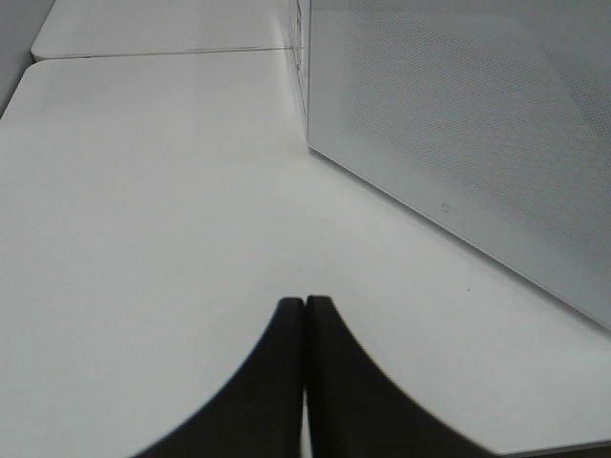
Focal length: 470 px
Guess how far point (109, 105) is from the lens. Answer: That's 0.610 meters.
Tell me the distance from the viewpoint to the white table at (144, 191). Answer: I'd estimate 0.503 meters.
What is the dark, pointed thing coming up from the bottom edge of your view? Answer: Most likely my gripper's fingers
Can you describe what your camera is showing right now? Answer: I see a bare, pale surface with a grey panel at the upper right and a dark, pointed shape, likely part of my gripper, at the bottom.
